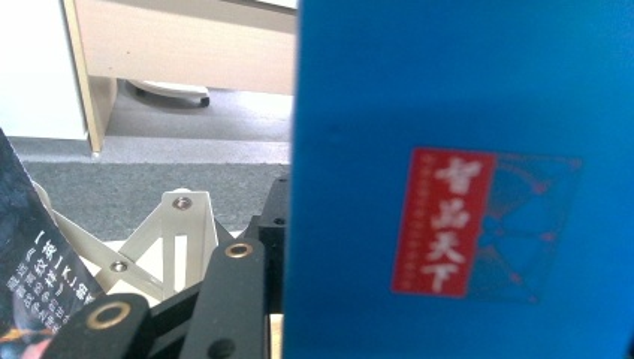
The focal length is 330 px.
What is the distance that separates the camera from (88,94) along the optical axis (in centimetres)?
118.0

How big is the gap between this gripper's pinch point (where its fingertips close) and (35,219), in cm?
13.5

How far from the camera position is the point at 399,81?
0.05m

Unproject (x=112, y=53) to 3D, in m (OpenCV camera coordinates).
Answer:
(-0.717, -0.443, 1.126)

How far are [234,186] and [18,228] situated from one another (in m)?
1.27

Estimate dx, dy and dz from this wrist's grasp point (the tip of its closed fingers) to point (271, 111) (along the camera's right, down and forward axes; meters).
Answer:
(-0.296, -0.427, 1.885)

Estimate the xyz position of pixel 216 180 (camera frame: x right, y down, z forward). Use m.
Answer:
(-0.433, 0.003, 1.380)

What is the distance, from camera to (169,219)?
182 millimetres

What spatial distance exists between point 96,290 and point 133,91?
1885 mm

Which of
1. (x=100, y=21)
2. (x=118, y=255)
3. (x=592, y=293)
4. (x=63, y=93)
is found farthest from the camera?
(x=63, y=93)

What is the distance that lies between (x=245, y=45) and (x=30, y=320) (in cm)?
126.1

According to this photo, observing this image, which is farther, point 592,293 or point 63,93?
point 63,93

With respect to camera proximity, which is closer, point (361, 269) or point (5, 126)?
point (361, 269)

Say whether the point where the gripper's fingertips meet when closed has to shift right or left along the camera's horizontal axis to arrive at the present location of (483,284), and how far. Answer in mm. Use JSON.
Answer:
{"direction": "right", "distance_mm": 21}

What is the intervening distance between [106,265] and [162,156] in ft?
4.44

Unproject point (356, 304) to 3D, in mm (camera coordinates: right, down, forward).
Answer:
(7, 24, 63)

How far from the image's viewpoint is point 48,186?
1.13 metres

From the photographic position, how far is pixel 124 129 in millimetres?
1493

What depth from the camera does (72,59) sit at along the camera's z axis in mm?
1089

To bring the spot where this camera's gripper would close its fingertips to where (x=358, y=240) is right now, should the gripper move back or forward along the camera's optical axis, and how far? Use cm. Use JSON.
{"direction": "back", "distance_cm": 5.4}

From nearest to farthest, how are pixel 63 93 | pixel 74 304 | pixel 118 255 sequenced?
1. pixel 74 304
2. pixel 118 255
3. pixel 63 93

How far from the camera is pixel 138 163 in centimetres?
134.0

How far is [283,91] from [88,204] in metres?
0.85

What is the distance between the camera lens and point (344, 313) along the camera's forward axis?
6.3 cm

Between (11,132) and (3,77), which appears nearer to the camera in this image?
(3,77)

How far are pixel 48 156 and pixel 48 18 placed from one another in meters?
0.52

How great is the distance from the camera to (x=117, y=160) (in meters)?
1.32
